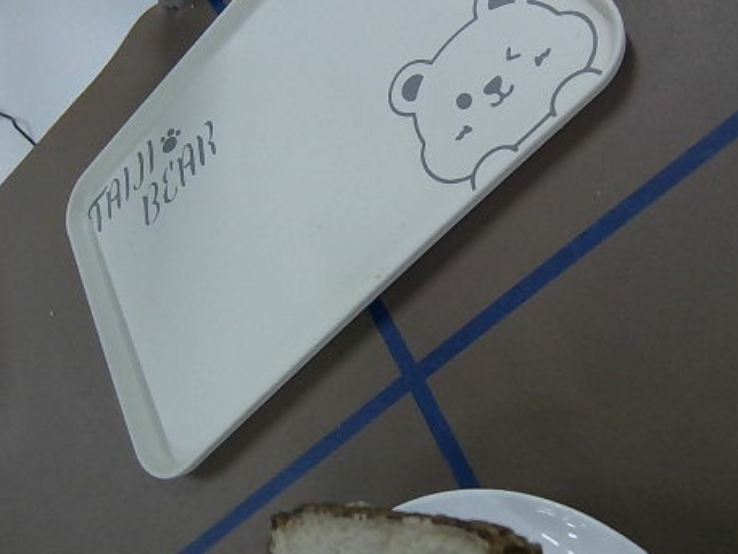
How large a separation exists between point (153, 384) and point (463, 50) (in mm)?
289

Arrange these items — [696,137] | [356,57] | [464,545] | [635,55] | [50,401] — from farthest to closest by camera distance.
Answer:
1. [50,401]
2. [356,57]
3. [635,55]
4. [696,137]
5. [464,545]

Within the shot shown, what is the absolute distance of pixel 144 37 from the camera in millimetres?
607

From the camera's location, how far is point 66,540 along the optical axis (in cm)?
51.1

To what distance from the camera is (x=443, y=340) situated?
1.244 ft

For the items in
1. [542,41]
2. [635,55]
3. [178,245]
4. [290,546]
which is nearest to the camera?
[290,546]

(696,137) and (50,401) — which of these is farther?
(50,401)

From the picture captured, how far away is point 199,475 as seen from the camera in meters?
0.456

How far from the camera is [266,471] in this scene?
42.7 centimetres

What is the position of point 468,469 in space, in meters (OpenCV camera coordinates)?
(0.047, 0.092, 0.354)

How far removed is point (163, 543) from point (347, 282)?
0.194 m

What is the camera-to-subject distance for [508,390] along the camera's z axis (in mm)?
352

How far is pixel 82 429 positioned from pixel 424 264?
28.5 centimetres

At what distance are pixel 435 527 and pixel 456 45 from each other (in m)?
0.323

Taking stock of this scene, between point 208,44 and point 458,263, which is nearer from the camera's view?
point 458,263

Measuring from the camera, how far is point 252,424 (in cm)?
44.2

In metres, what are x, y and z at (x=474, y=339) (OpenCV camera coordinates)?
(0.053, 0.031, 0.370)

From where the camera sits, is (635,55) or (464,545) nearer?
(464,545)

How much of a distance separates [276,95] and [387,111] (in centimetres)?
9.8

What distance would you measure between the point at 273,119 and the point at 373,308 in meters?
0.161

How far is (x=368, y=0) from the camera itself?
0.469m

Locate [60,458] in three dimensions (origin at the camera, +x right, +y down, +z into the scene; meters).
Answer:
(-0.214, 0.126, 0.538)

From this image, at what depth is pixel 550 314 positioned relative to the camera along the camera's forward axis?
348mm
